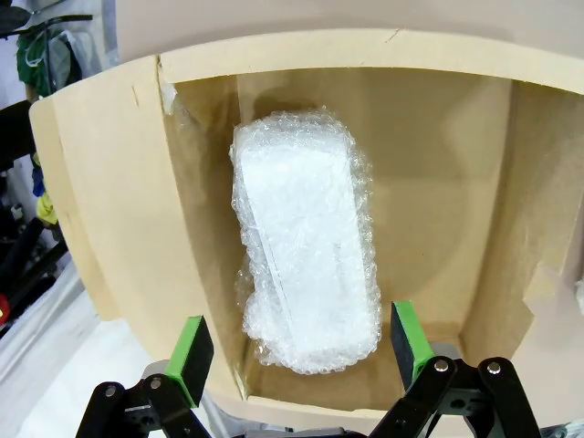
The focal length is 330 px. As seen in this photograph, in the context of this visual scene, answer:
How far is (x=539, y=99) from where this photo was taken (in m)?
0.13

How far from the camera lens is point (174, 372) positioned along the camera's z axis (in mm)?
102

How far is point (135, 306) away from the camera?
233 mm

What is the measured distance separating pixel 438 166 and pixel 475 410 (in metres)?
0.15

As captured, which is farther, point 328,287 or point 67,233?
point 67,233

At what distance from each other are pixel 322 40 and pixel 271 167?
0.06m

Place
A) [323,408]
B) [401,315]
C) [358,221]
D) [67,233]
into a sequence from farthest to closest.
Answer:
[67,233]
[323,408]
[358,221]
[401,315]

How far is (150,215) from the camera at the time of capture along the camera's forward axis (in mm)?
163

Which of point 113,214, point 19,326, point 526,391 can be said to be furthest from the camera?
point 19,326

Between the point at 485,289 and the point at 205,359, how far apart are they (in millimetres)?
203

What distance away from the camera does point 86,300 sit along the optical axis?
1313 mm

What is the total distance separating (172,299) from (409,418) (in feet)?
0.52

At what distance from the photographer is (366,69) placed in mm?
181

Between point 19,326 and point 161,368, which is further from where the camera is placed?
point 19,326

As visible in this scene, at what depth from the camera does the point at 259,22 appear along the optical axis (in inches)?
7.07

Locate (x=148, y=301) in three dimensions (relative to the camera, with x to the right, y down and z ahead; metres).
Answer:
(-0.103, 0.053, 0.212)

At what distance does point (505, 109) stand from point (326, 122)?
12.5 centimetres

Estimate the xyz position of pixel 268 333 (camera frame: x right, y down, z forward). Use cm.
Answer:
(-1.5, 6.2, 18.2)

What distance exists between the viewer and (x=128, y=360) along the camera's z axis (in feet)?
4.34

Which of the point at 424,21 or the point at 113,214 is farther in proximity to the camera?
the point at 113,214

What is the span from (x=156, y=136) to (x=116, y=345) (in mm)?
1461

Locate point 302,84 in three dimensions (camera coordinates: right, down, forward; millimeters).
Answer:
(4, -87, 192)

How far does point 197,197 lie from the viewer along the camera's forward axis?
16.5cm
